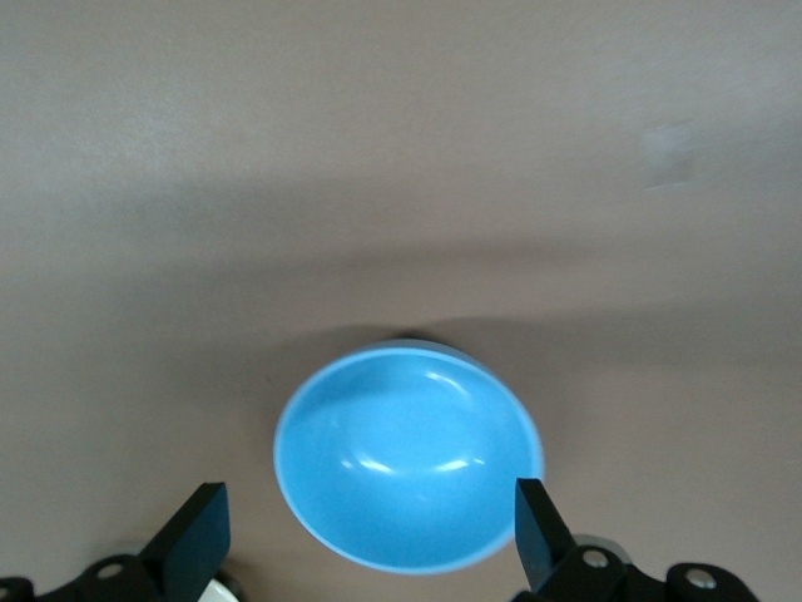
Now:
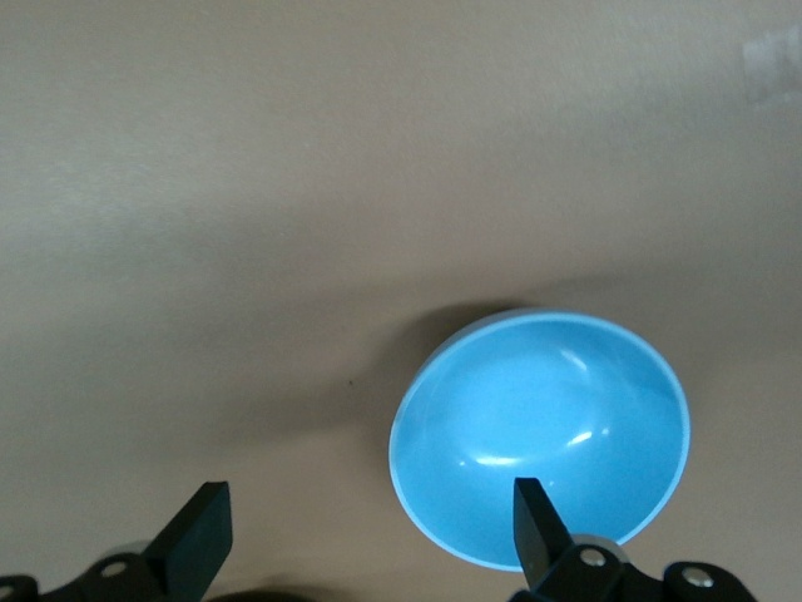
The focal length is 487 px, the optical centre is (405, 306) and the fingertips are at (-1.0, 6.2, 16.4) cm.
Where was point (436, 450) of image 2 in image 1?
[326, 447]
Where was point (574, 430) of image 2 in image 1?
[452, 455]
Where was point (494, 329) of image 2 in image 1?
[391, 352]
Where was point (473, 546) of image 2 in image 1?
[341, 537]
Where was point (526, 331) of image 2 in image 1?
[419, 361]
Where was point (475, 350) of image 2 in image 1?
[374, 366]
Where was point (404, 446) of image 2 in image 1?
[293, 436]
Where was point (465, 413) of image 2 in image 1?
[359, 420]
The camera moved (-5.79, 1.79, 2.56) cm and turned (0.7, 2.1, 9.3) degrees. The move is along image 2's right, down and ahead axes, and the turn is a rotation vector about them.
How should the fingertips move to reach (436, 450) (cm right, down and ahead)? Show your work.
Same point in image 1: (326, 447)
Lens distortion: small
Without the rotation = (326, 447) rotated by (-0.7, -2.1, -9.3) degrees = (332, 467)
Shift in x = 332 - 436 = -104 px
Pixels from centre = 332 - 405 = -73 px
Depth = (focal length · move right - pixels from centre · move ahead) / shift = (487 · (-5.79) - (-73) · 2.56) / (-104) = (-2819.73 - (-186.88)) / (-104) = -2632.85 / (-104) = 25.3 cm
Right of the camera = (x - centre x) · depth / focal length = (436 - 405) · 25.3 / 487 = 1.6 cm
Down from the camera = (y - centre y) · depth / focal length = (450 - 306) · 25.3 / 487 = 7.5 cm
Offset = (right, down, depth) - fingertips = (1.6, 7.5, 25.3) - (-1.0, 6.2, 16.4) = (2.6, 1.3, 8.9) cm
Between the fingers? no
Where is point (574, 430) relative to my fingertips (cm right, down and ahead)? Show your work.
Same point in image 1: (452, 455)
Lens distortion: small
Without the rotation = (452, 455) rotated by (-0.7, -2.1, -9.3) degrees = (458, 453)
Shift in x = 458 - 574 = -116 px
Pixels from centre = 458 - 405 = 53 px
Depth = (focal length · move right - pixels from centre · move ahead) / shift = (487 · (-5.79) - 53 · 2.56) / (-116) = (-2819.73 - 135.68) / (-116) = -2955.41 / (-116) = 25.5 cm
Right of the camera = (x - centre x) · depth / focal length = (574 - 405) · 25.5 / 487 = 8.8 cm
Down from the camera = (y - centre y) · depth / focal length = (430 - 306) · 25.5 / 487 = 6.5 cm
Offset = (right, down, depth) - fingertips = (8.8, 6.5, 25.5) - (-1.0, 6.2, 16.4) = (9.8, 0.3, 9.1) cm
Between the fingers? no
